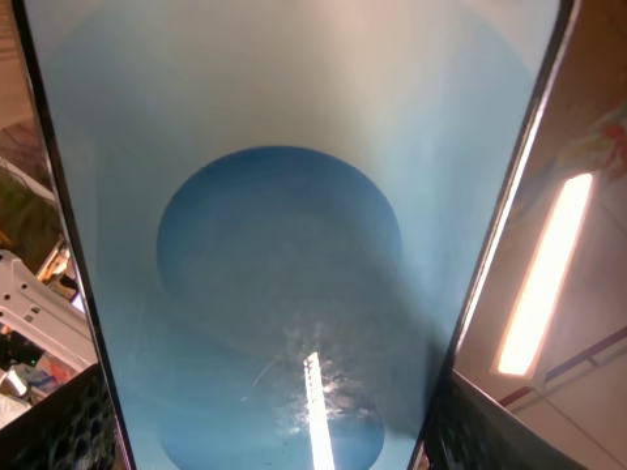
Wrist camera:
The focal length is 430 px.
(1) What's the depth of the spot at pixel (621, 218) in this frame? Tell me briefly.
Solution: From where the picture was taken, the spot at pixel (621, 218) is about 92.7 in away.
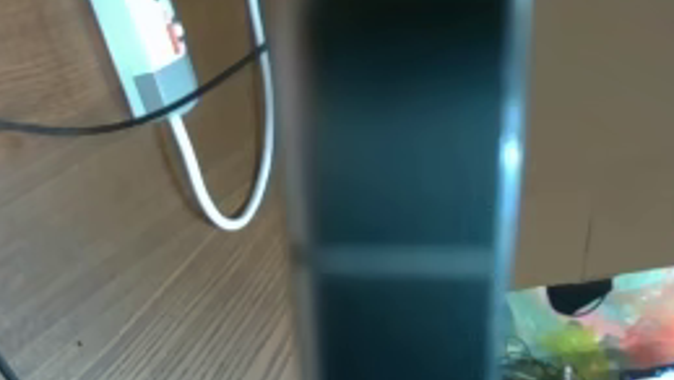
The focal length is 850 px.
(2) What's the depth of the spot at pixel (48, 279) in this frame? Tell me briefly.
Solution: From where the picture was taken, the spot at pixel (48, 279) is about 17.6 in away.
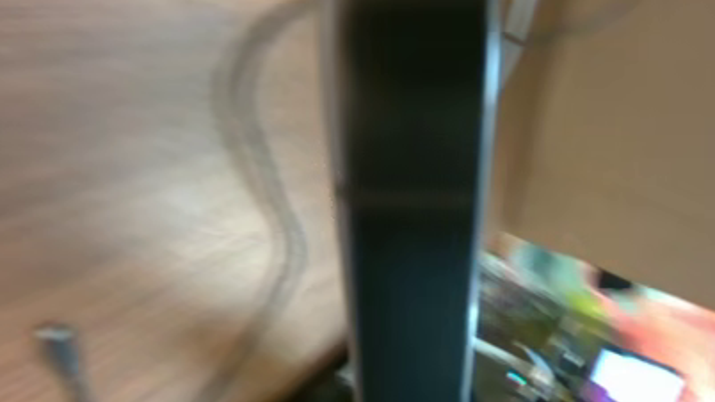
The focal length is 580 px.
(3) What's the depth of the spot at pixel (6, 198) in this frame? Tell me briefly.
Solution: From where the picture was taken, the spot at pixel (6, 198) is about 10.6 in away.
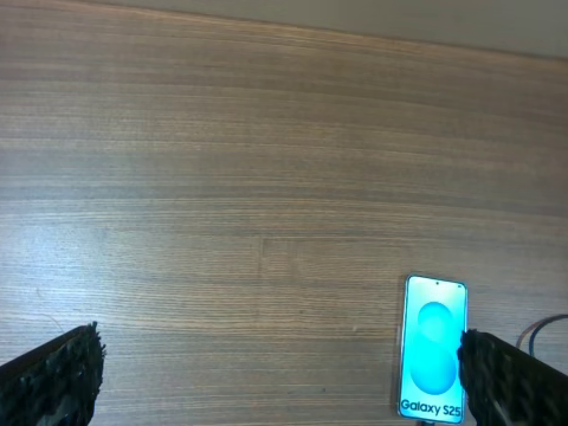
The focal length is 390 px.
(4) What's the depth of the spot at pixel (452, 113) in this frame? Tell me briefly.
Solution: From where the picture was taken, the spot at pixel (452, 113) is about 19.6 in away.
